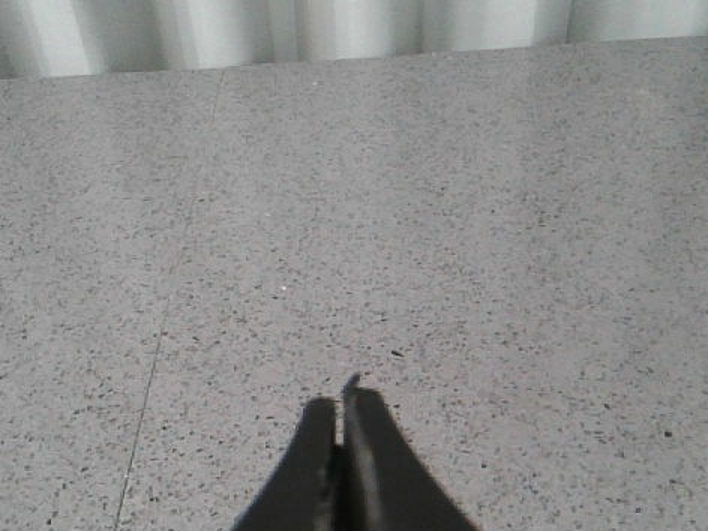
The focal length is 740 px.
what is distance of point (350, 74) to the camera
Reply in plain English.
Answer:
Around 0.628 m.
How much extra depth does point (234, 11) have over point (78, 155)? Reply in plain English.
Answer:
Approximately 0.084 m.
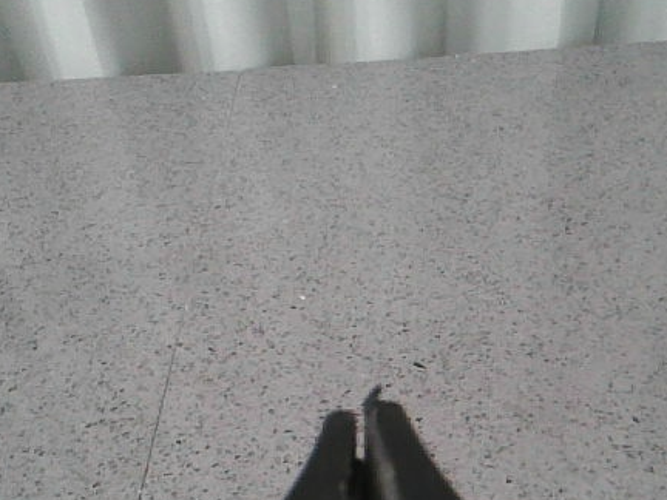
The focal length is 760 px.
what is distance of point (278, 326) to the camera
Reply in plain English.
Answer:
Around 0.400 m.
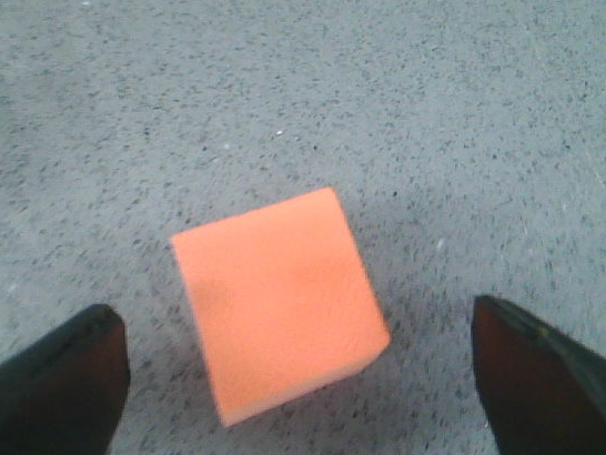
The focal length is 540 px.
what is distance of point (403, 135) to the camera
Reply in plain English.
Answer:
Around 0.279 m.
